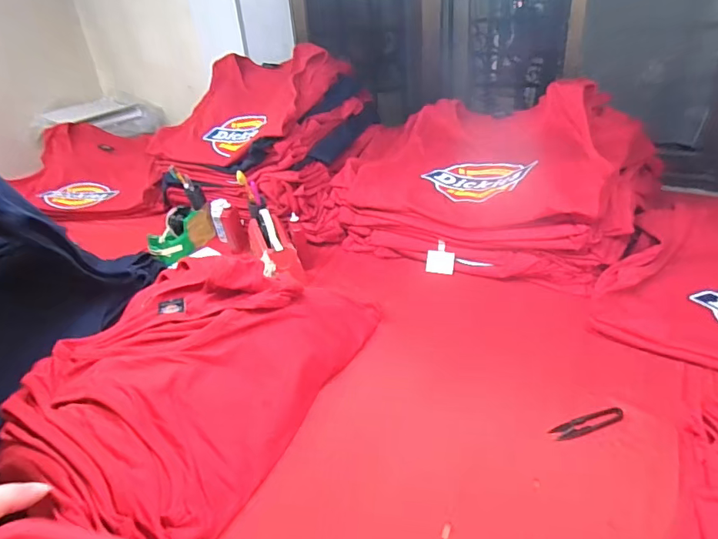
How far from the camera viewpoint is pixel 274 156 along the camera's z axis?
1037 mm

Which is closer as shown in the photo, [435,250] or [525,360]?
[525,360]

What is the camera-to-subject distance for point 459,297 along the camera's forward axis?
86.5 centimetres

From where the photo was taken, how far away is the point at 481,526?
0.523 m

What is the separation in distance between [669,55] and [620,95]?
14.7cm

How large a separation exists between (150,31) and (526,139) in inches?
54.06

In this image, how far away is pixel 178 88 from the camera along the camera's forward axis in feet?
5.477

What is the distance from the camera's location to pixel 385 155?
1078 mm

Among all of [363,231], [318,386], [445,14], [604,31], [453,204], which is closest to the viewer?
[318,386]

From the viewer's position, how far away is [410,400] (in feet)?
2.208

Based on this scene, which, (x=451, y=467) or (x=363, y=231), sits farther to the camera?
(x=363, y=231)

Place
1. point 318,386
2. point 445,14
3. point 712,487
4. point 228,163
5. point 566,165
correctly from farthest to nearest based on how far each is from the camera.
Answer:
point 445,14, point 228,163, point 566,165, point 318,386, point 712,487

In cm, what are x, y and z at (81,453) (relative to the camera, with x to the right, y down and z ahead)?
(-32.2, 21.4, 55.0)

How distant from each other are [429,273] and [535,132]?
36.1cm

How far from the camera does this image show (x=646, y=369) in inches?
26.44

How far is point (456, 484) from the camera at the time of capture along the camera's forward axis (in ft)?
1.852

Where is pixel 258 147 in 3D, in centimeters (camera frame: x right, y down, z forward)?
(-22.1, -26.9, 104.8)

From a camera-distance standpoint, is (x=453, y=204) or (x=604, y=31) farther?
(x=604, y=31)

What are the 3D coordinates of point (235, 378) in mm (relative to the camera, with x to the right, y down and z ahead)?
(-171, 150, 653)

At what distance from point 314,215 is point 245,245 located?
0.591 feet

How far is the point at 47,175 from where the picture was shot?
57.87 inches

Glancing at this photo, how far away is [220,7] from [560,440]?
5.413 feet

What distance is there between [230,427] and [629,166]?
772 millimetres
